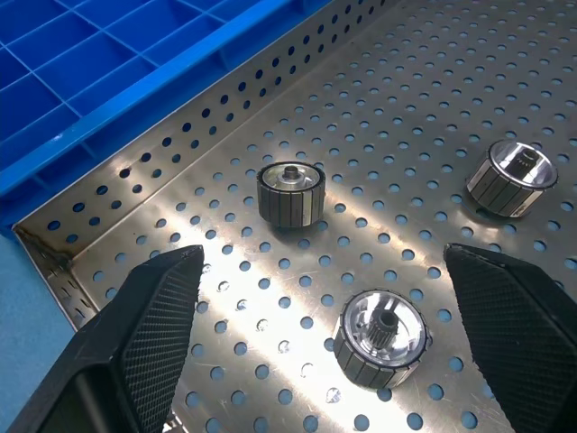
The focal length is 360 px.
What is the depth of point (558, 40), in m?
0.278
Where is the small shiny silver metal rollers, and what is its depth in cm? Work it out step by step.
Position in the image: (288, 191)
Opposite edges: (258, 195), (324, 195)
Apparent span = 324 - 258 = 66 px
Real span ≈ 3.6 cm
Distance = focal length × real span / apparent span = 360 × 3.6 / 66 = 19.6 cm
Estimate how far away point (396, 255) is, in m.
0.198
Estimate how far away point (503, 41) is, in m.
0.284
